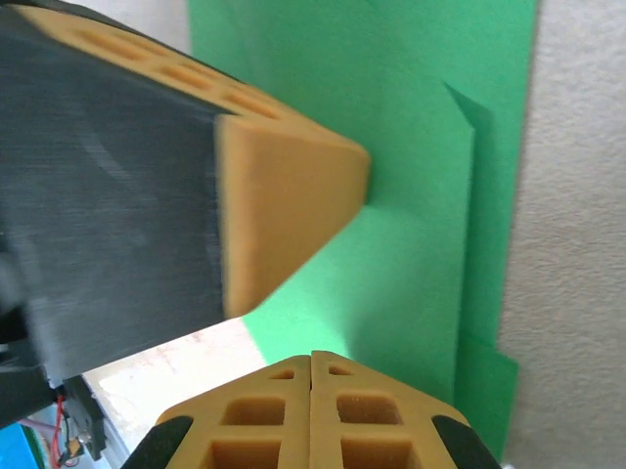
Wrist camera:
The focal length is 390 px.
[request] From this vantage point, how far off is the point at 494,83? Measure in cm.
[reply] Somewhere near 6.5 cm.
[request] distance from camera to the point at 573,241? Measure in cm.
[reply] 6.3 cm.
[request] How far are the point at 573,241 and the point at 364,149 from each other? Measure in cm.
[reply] Looks like 4.4 cm.
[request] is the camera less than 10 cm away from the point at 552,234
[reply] yes
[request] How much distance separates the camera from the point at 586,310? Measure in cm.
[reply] It's roughly 6.4 cm from the lens.
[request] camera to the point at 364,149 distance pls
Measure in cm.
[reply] About 8.6 cm from the camera.
